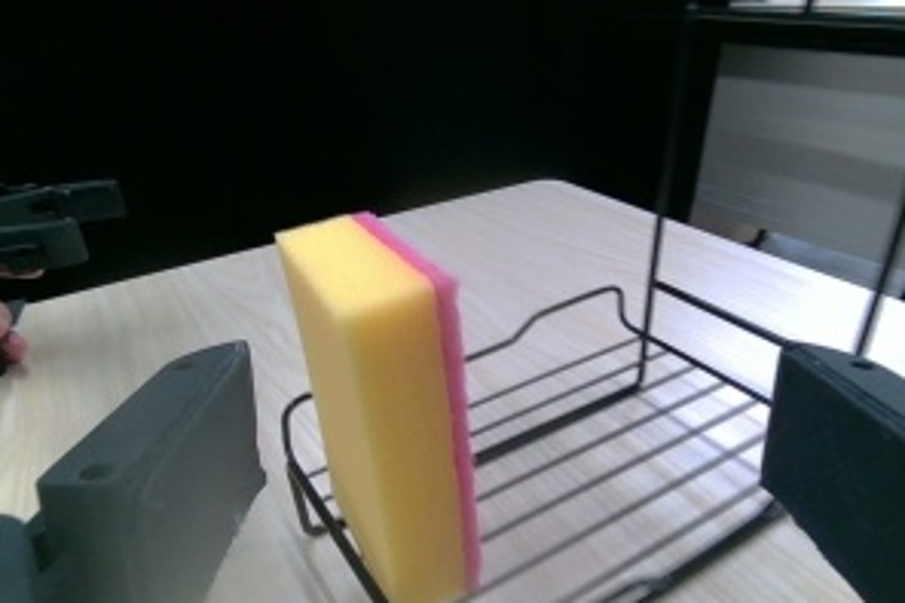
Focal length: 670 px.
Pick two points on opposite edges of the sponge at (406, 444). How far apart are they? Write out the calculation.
True span: about 12.3 cm
Edges: (354, 215), (443, 600)
Span in the image = sqrt((443 - 354)^2 + (600 - 215)^2) = 395 px
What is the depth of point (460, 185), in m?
1.048
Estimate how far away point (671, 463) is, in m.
0.310
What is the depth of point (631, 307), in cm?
44.7
